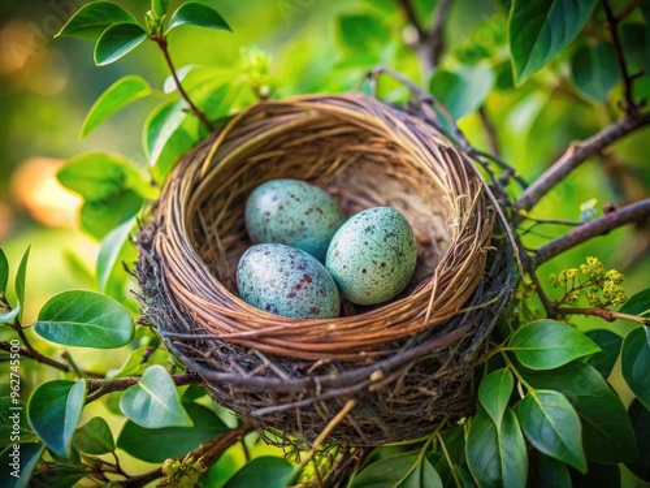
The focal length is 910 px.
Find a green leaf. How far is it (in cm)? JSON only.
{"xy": [592, 410], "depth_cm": 22.1}
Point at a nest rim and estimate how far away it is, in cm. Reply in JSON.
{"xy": [339, 328], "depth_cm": 22.4}
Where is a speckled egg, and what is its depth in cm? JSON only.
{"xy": [286, 283], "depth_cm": 25.3}
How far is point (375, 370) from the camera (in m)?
0.215
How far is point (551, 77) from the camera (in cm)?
33.3
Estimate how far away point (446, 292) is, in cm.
22.9
